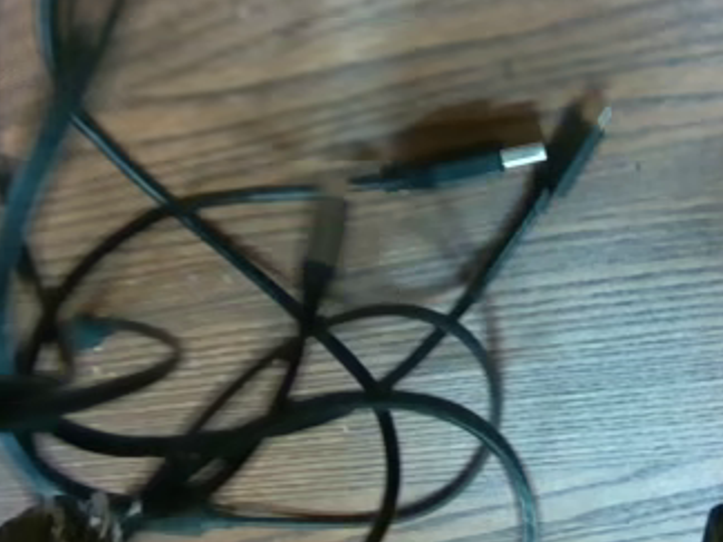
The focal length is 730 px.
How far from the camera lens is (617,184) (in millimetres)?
208

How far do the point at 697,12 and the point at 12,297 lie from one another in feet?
0.82

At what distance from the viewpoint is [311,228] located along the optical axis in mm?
237

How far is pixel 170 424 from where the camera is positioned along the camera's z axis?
0.28 m

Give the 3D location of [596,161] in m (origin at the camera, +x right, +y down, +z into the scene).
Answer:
(0.069, -0.032, 0.207)

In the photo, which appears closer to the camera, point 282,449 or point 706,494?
point 706,494

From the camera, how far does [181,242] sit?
251mm

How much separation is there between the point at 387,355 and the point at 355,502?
69mm

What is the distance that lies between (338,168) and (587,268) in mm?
84

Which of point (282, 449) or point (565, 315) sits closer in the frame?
point (565, 315)

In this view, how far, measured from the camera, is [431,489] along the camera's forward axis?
0.884ft

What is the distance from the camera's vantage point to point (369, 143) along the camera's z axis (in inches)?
8.71

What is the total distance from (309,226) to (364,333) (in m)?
0.04

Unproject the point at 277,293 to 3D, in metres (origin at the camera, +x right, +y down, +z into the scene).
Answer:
(-0.028, 0.008, 0.250)

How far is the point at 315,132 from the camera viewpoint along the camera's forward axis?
0.733 feet

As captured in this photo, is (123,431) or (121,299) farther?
(123,431)

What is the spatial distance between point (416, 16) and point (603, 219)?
0.265 ft

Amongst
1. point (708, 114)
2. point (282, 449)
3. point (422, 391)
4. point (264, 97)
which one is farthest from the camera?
point (282, 449)

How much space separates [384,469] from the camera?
270 mm

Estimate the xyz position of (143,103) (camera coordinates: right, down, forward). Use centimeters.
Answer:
(-6.8, -5.3, 23.3)

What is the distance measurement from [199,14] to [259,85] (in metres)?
0.03

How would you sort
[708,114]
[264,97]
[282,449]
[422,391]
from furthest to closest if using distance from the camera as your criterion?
[282,449] → [422,391] → [264,97] → [708,114]

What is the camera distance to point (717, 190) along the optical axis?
0.20 metres
